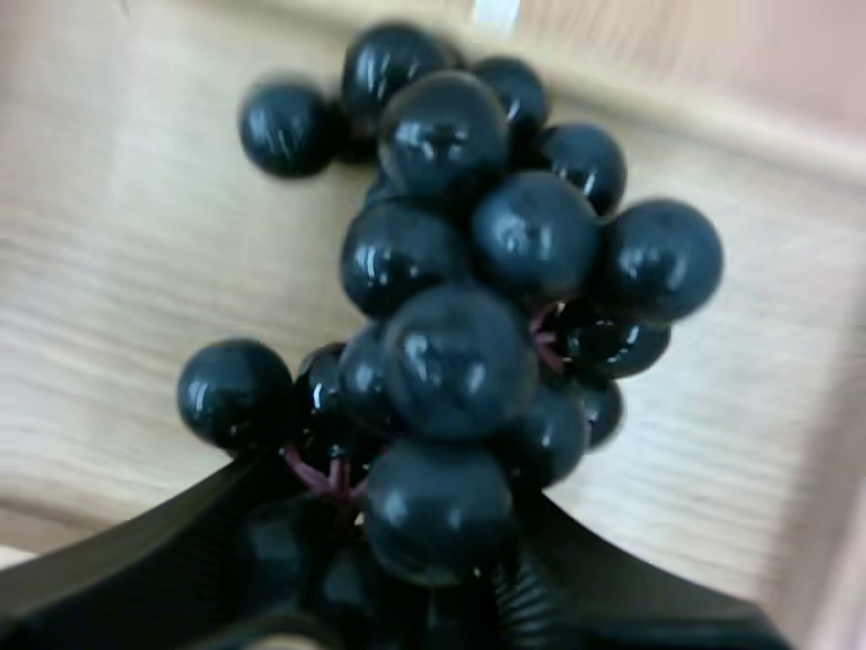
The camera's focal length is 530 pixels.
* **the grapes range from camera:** 8 cm.
